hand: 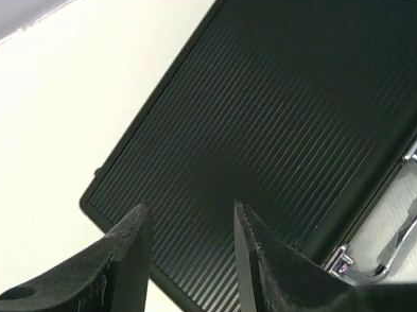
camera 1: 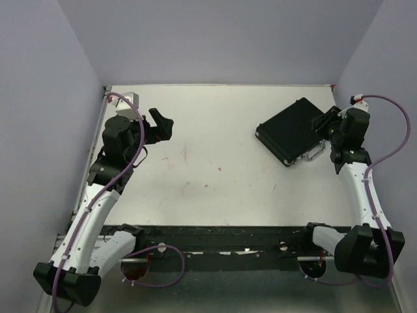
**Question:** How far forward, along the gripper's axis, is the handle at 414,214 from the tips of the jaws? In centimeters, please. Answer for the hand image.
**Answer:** 8.9 cm

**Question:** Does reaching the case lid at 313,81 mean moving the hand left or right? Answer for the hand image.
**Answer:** right

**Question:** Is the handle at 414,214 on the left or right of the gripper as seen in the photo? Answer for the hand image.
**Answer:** right

